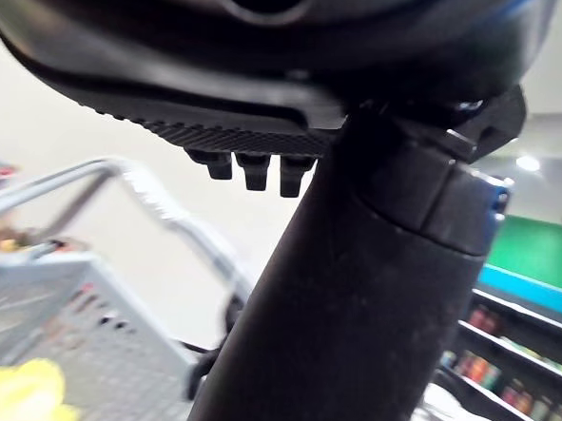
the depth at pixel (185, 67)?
2.1 inches

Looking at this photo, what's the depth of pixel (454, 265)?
2.3 inches

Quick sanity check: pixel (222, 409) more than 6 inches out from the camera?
nope

